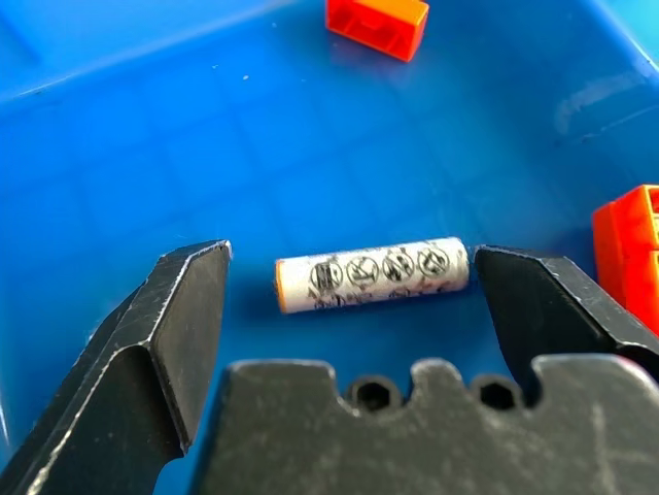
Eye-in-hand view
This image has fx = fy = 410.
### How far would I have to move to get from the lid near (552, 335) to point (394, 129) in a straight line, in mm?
I don't see the lid anywhere in the frame.

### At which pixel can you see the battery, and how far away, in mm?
(371, 274), 101 mm

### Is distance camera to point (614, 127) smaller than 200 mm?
yes

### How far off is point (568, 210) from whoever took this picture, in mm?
118 mm

